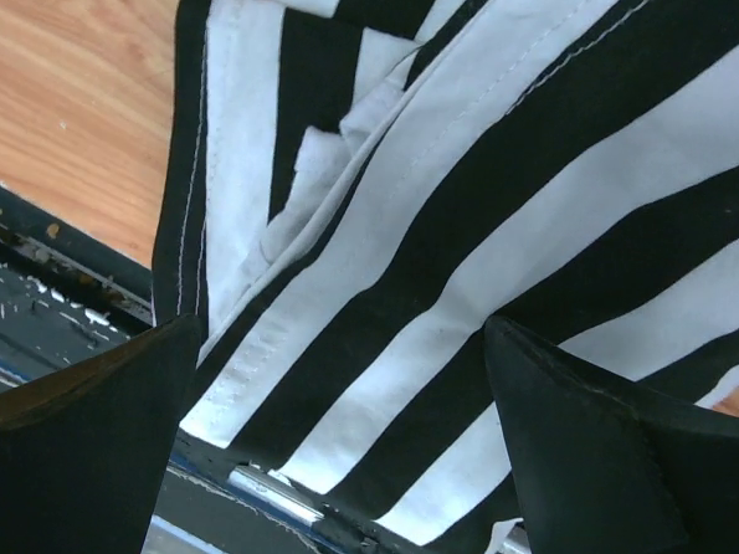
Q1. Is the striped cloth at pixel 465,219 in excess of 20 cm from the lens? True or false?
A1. False.

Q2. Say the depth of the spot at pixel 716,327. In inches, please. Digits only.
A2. 4.6

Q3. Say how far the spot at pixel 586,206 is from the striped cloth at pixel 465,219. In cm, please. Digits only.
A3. 2.8

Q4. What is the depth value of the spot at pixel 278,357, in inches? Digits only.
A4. 6.3

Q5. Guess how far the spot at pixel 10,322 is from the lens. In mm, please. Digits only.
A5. 215

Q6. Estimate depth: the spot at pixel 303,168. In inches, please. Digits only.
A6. 5.1

